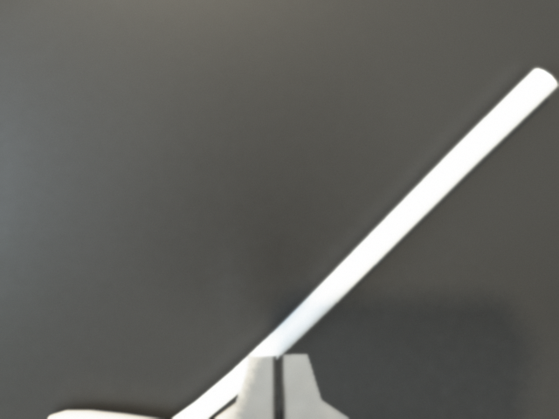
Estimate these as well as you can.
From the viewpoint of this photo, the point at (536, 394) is 143 millimeters away.
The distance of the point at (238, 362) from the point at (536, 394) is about 103 millimeters.
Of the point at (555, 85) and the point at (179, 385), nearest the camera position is the point at (555, 85).
